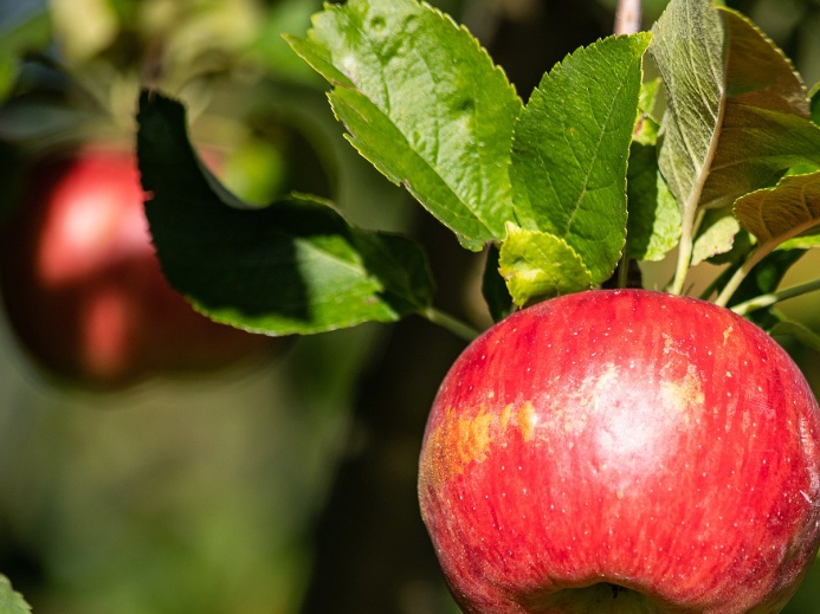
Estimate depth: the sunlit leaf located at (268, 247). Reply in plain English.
In camera coordinates, the sunlit leaf located at (268, 247) has a depth of 370 mm.
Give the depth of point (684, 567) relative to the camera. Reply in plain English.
From the lens, point (684, 567) is about 305 mm away.
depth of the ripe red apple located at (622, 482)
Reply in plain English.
The ripe red apple located at (622, 482) appears at a camera distance of 302 mm.
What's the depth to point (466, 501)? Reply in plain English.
The distance between the lens and point (466, 501) is 315 mm.
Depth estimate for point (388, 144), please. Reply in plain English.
Point (388, 144) has a depth from the camera of 338 mm.
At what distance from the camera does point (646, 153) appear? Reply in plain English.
Point (646, 153) lies at roughly 344 mm from the camera.
